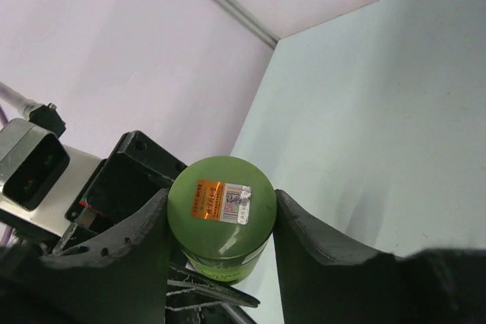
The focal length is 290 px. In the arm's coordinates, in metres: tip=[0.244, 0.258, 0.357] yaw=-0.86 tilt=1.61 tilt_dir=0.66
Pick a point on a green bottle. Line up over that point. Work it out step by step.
Green bottle: at (222, 199)
Going straight down, the gripper lands at: (481, 316)
Gap right in the picture: about 0.016 m (measured in the arm's xy plane; from this camera angle, the point appears left of the landing spot)
Gap up in the picture: about -0.018 m (measured in the arm's xy plane; from this camera angle, the point appears above the landing spot)
Picture right, in the arm's axes = (cos(yaw), sin(yaw)) = (cos(-0.86), sin(-0.86)) = (0.652, -0.758)
Picture up, in the arm's axes = (-sin(yaw), cos(yaw)) = (0.758, 0.652)
Move = gap right * picture right + gap up * picture up = 0.016 * (0.652, -0.758) + (-0.018) * (0.758, 0.652) = (-0.003, -0.024) m
Goal = tip + move = (0.244, 0.258) + (-0.003, -0.024) = (0.241, 0.234) m
Length of the move = sqrt((-0.003)^2 + (-0.024)^2) = 0.024 m
Lined up to begin with (within 0.02 m)? 0.024 >= 0.02, so no
